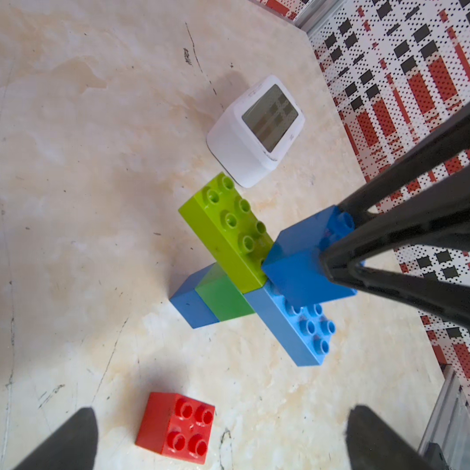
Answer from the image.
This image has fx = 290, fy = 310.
how far sideways is the white clock @ (253, 133) from the tool tip
Tell me briefly.
Answer: Maybe 3.4 cm to the right.
Tell me the horizontal and vertical moves to align the end effector with the green brick @ (215, 211). Answer in a sentence.
Answer: Adjust 0.3 cm to the left and 3.5 cm up.
Operator here: in the gripper camera, should I jog up or down to aim at the white clock @ (253, 133)? Answer in a sentence.
Answer: Go up.
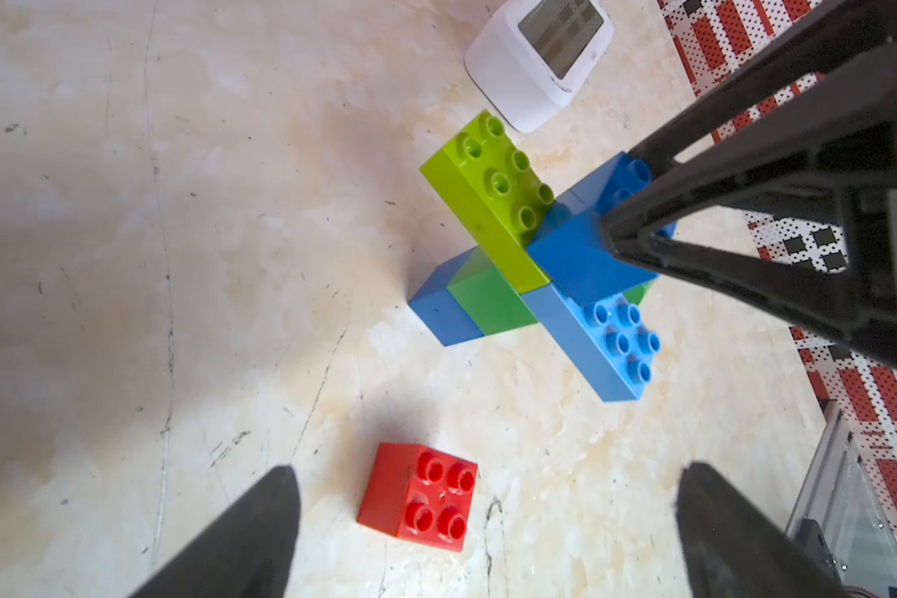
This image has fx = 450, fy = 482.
how far sideways is the white clock @ (536, 51) from the tool tip
Tell me briefly.
Answer: Maybe 3.4 cm to the right.
Tell me the horizontal and vertical moves to align the end effector with the green brick @ (483, 177). Answer in a sentence.
Answer: Adjust 0.1 cm to the left and 3.2 cm up.
Operator here: in the gripper camera, should I jog up or down to aim at the white clock @ (536, 51)? Answer in a sentence.
Answer: Go up.
